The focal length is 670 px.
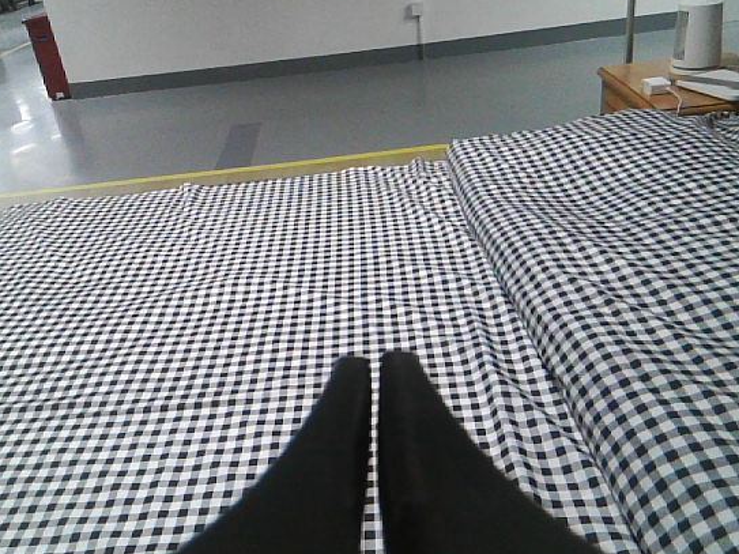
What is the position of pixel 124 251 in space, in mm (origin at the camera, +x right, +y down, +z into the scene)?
(-447, -48, 1240)

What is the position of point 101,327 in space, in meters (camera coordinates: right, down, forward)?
(-0.397, 0.074, 1.016)

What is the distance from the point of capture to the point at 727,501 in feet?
1.763

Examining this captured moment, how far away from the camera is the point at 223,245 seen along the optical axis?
1.212m

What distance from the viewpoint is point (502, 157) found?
50.06 inches

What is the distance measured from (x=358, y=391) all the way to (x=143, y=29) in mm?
4582

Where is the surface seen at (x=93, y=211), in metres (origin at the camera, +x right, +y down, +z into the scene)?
(-0.579, -0.138, 1.421)

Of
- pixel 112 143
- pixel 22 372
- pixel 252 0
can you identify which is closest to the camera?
pixel 22 372

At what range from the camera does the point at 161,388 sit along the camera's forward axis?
866mm

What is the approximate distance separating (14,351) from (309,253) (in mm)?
460

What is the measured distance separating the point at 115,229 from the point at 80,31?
3435 mm

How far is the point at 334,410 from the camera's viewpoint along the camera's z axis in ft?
0.350

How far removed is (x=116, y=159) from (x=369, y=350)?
275.3 cm

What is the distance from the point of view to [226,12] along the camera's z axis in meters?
4.163

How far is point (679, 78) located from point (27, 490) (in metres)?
1.727

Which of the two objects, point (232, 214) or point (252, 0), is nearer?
point (232, 214)

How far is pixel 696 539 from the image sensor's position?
1.745ft

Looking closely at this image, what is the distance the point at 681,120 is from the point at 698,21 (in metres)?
0.646

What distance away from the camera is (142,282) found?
1122 mm

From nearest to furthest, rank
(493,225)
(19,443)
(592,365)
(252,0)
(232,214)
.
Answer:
(592,365) < (19,443) < (493,225) < (232,214) < (252,0)

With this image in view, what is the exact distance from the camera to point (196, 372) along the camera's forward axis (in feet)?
2.911

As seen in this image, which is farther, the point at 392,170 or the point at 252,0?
the point at 252,0
